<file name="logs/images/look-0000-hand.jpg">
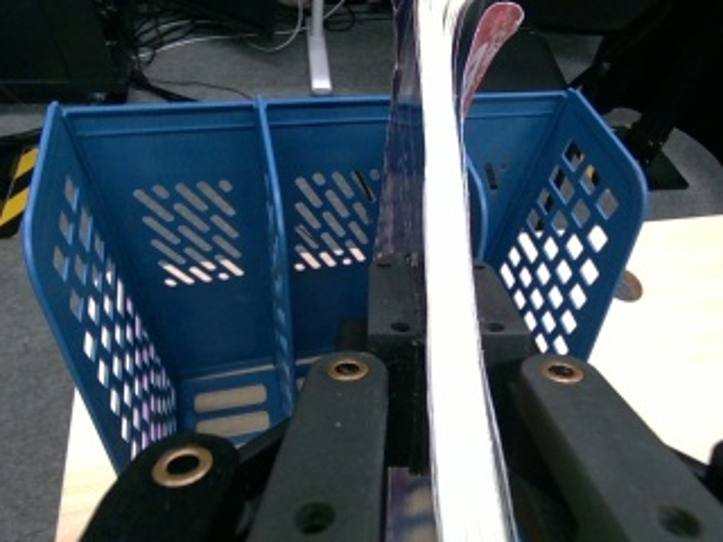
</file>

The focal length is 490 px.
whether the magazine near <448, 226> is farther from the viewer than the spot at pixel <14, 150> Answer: no
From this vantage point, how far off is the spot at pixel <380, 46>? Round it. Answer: 205cm
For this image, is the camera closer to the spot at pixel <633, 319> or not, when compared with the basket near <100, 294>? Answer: no
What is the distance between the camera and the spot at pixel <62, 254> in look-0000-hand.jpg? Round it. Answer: 20cm
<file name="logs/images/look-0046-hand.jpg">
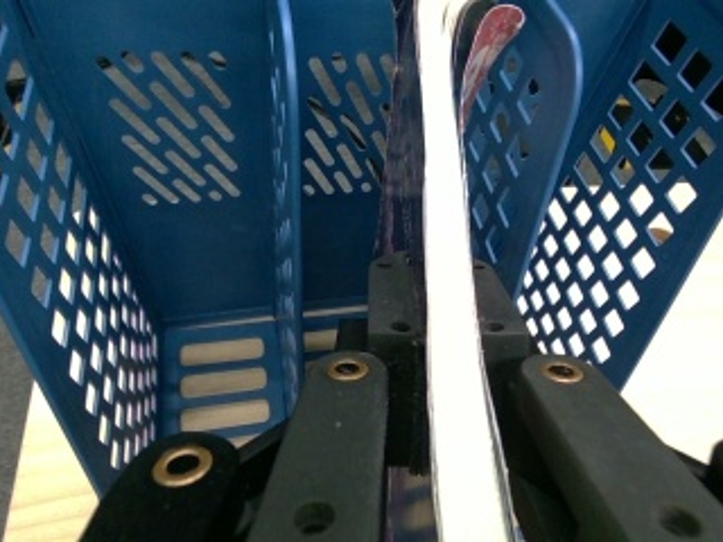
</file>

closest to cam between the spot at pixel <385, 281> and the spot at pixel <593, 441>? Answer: the spot at pixel <593, 441>
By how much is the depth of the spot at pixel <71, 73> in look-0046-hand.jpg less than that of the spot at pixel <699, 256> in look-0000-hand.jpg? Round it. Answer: 38cm
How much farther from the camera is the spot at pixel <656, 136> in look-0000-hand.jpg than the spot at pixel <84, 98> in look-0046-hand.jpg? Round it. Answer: 132cm
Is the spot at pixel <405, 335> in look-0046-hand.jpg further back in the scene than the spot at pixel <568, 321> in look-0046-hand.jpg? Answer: no
